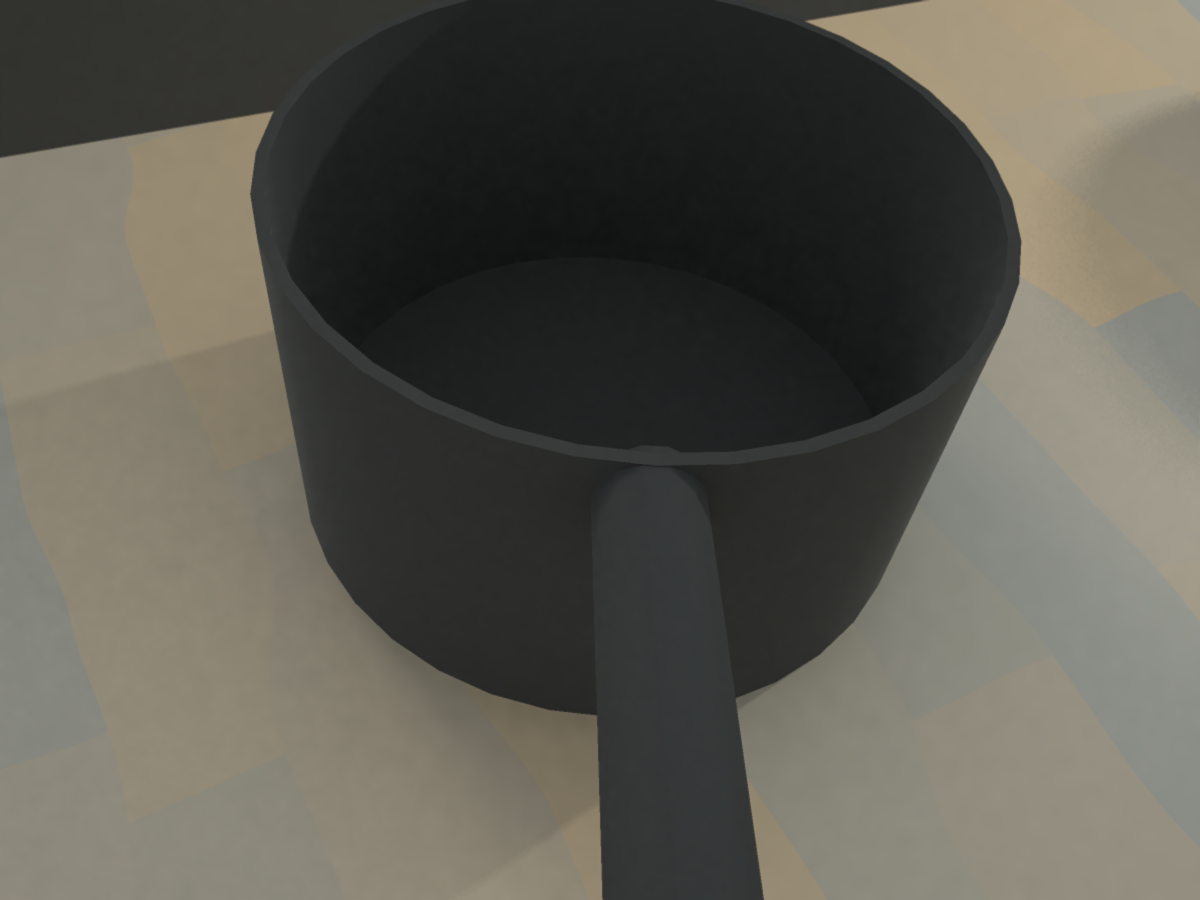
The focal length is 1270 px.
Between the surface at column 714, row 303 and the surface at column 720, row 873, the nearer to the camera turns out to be the surface at column 720, row 873.
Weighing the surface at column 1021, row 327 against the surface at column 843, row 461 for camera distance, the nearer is the surface at column 843, row 461.
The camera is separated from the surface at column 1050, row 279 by 0.42 metres.
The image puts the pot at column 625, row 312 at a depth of 0.39 metres.
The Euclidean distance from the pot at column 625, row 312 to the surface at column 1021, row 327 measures 0.13 metres.
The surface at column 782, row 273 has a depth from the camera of 0.38 metres.
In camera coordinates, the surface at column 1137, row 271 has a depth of 0.43 metres.
